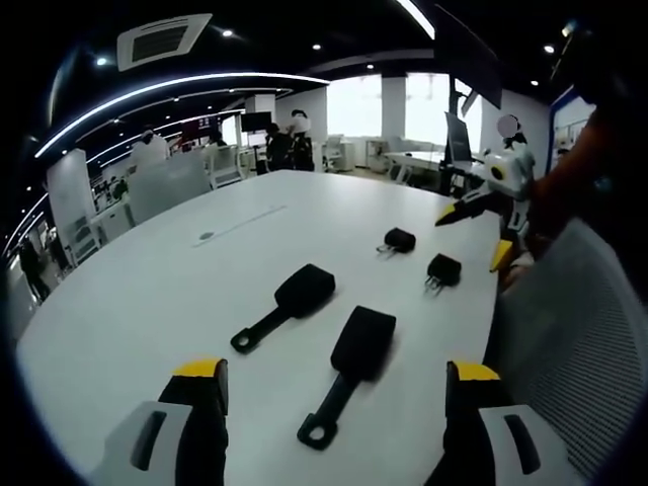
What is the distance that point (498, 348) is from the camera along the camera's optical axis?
0.672ft

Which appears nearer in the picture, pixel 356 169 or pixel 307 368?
pixel 307 368

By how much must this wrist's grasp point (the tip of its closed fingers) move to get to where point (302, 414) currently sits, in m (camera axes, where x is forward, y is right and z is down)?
(0.043, -0.032, 0.086)

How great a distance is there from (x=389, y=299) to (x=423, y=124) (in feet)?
13.749

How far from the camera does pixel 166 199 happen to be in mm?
801

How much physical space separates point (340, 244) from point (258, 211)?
324 millimetres

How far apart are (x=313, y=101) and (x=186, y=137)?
3.436 metres

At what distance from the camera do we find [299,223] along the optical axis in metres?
0.505

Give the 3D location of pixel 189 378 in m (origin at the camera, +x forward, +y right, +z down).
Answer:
(0.070, -0.066, 0.055)

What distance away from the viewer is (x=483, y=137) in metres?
2.466

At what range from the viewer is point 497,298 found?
265mm

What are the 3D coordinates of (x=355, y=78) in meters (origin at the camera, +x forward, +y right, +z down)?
(3.498, 0.500, -4.019)

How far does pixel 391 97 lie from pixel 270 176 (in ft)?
12.701

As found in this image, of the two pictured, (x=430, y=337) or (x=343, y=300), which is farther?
(x=343, y=300)

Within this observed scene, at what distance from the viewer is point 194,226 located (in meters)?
0.552

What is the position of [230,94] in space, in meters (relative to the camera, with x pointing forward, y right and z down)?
(4.089, -2.843, -4.525)

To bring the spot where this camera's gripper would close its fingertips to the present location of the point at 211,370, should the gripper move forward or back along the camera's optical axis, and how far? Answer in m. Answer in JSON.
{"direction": "back", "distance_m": 0.036}

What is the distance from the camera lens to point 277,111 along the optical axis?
17.490 ft

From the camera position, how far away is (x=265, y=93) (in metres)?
4.507

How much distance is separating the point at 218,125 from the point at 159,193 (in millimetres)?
3017

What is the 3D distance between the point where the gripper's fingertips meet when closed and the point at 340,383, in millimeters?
92

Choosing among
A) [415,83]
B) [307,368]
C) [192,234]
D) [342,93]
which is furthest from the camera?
[342,93]

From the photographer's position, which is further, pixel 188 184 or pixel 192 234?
pixel 188 184

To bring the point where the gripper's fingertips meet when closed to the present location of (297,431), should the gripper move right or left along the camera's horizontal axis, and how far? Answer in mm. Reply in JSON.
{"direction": "left", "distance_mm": 36}

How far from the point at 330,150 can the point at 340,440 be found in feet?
14.725

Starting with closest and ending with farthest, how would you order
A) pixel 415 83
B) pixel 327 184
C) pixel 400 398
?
pixel 400 398 → pixel 327 184 → pixel 415 83

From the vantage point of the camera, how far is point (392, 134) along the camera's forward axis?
3.673 m
